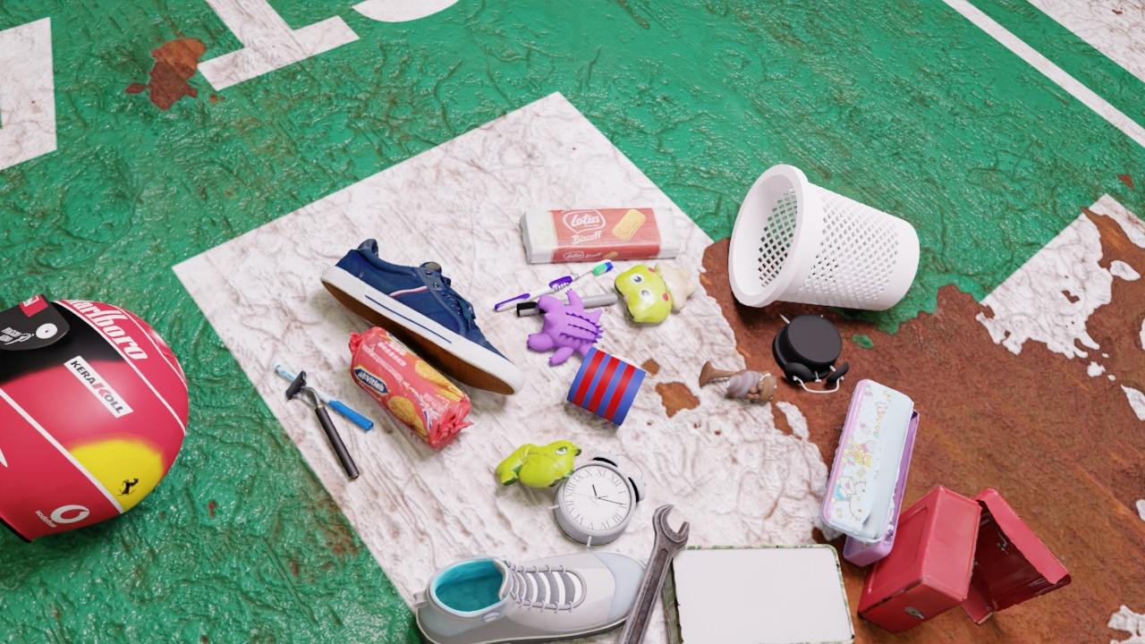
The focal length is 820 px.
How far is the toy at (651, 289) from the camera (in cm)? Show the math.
Opposite edges: (626, 306), (688, 273)
True size ≈ 9.8 cm
Size in pixels = √((688 - 626)² + (306 - 273)²) = 70 px
Depth = focal length · true size / size in pixels = 820 · 9.8 / 70 = 114.8 cm
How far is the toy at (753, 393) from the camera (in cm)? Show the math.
Opposite edges: (699, 375), (776, 389)
True size ≈ 10.2 cm
Size in pixels = √((776 - 699)² + (389 - 375)²) = 78 px
Depth = focal length · true size / size in pixels = 820 · 10.2 / 78 = 107.2 cm
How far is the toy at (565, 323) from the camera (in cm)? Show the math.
Opposite edges: (566, 292), (566, 360)
True size ≈ 8.9 cm
Size in pixels = 360 - 292 = 68 px
Depth = focal length · true size / size in pixels = 820 · 8.9 / 68 = 107.3 cm
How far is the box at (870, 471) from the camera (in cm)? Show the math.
Opposite edges: (888, 387), (850, 562)
True size ≈ 22.0 cm
Size in pixels = √((888 - 850)² + (562 - 387)²) = 179 px
Depth = focal length · true size / size in pixels = 820 · 22.0 / 179 = 100.8 cm
